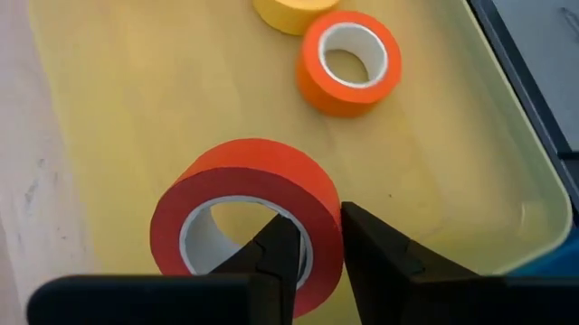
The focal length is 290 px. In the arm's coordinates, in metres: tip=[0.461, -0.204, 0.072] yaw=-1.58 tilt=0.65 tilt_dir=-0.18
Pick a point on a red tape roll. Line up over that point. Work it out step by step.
Red tape roll: at (249, 212)
Spot straight below the gripper: (318, 214)
Offset right in the image ≈ -0.027 m
Offset up in the image ≈ 0.008 m
Image right, in the arm's axes = (cos(yaw), sin(yaw)) = (cos(-1.58), sin(-1.58)) = (-0.009, -1.000)
Image up, in the arm's axes = (-sin(yaw), cos(yaw)) = (1.000, -0.009)
Move = offset right · image right + offset up · image up = -0.027 · (-0.009, -1.000) + 0.008 · (1.000, -0.009) = (0.008, 0.027) m
Target = tip + move = (0.461, -0.204) + (0.008, 0.027) = (0.469, -0.177) m
Length of the move = √(0.008² + 0.027²) = 0.028 m
Lined up before moving (within 0.02 m)? 0.028 ≥ 0.02, so no
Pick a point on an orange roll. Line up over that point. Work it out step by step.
Orange roll: at (352, 61)
Spot straight below the gripper: (318, 214)
Offset right in the image ≈ 0.039 m
Offset up in the image ≈ 0.111 m
Image right, in the arm's axes = (cos(yaw), sin(yaw)) = (cos(-1.58), sin(-1.58)) = (-0.009, -1.000)
Image up, in the arm's axes = (-sin(yaw), cos(yaw)) = (1.000, -0.009)
Move = offset right · image right + offset up · image up = 0.039 · (-0.009, -1.000) + 0.111 · (1.000, -0.009) = (0.111, -0.040) m
Target = tip + move = (0.461, -0.204) + (0.111, -0.040) = (0.572, -0.244) m
Length of the move = √(0.111² + (-0.040)²) = 0.118 m
Lined up before moving (within 0.02 m)? 0.118 ≥ 0.02, so no
